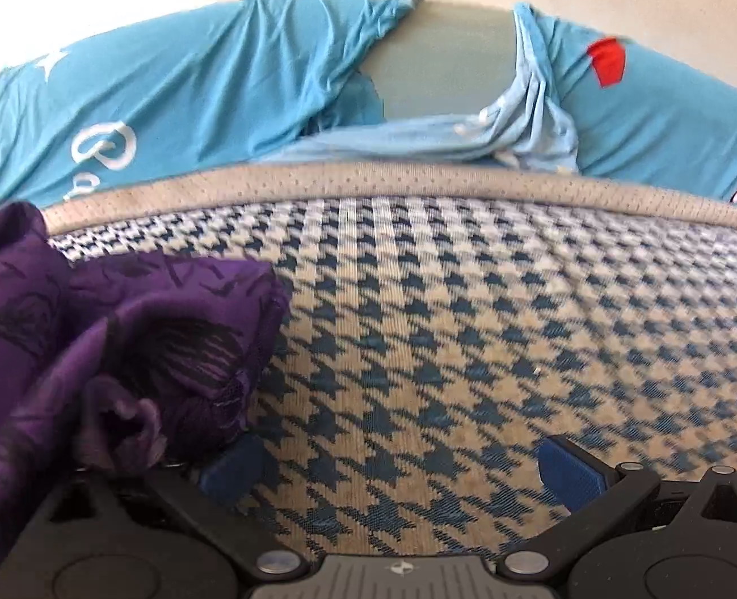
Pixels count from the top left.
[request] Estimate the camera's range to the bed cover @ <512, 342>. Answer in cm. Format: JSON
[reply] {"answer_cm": 21.1}
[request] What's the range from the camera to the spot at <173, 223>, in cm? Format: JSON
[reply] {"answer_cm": 30.6}
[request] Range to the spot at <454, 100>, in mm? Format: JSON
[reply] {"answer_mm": 329}
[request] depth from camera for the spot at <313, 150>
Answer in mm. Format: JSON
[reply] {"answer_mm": 324}
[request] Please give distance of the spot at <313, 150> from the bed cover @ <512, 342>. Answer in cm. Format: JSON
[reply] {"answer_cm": 21.7}
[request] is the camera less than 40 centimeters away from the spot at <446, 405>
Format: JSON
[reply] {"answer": true}
